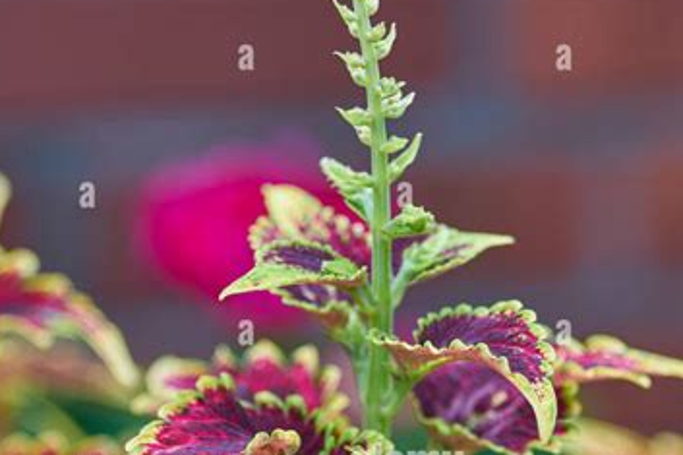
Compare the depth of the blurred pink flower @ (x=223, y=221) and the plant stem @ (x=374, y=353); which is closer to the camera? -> plant stem
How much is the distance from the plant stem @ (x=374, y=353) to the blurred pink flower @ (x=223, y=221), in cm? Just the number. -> 31.4
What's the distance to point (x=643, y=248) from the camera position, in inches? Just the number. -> 52.8
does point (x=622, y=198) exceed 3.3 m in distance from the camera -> No.
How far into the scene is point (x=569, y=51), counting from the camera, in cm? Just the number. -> 125.3
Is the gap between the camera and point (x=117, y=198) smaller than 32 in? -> No.
